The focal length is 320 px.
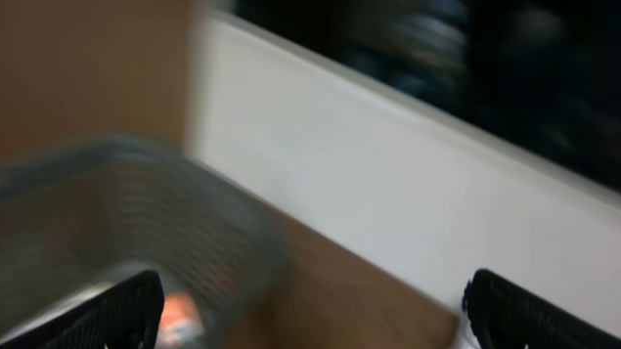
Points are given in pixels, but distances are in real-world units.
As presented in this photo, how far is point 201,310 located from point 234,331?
66 mm

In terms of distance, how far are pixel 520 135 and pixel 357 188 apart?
308 millimetres

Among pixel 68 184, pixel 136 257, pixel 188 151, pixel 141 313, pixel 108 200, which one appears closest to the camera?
pixel 141 313

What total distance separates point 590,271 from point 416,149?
1.246ft

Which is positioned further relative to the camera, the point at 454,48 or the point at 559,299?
the point at 559,299

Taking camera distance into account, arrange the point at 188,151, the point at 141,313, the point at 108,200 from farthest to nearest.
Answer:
the point at 188,151 → the point at 108,200 → the point at 141,313

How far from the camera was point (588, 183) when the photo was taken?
1.668ft

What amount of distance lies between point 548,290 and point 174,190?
2.310ft

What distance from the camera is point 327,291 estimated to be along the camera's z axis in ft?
2.131

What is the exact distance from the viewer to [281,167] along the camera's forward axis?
727 mm

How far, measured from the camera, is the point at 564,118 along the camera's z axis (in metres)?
0.501

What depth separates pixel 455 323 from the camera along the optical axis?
0.675 meters

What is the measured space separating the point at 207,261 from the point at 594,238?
645 mm

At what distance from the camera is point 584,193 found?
510 millimetres

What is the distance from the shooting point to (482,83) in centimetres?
52.0

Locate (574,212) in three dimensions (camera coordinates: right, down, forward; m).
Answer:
(0.446, 0.064, 0.527)

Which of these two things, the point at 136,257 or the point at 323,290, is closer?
the point at 136,257

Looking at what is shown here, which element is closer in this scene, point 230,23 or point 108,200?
point 108,200

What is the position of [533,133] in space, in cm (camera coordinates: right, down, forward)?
(37.3, -6.9, 52.5)

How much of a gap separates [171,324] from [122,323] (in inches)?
19.61

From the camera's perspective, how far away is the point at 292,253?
0.700 m

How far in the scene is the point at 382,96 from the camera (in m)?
0.569

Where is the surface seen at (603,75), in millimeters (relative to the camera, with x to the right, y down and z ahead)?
(431, -145, 460)
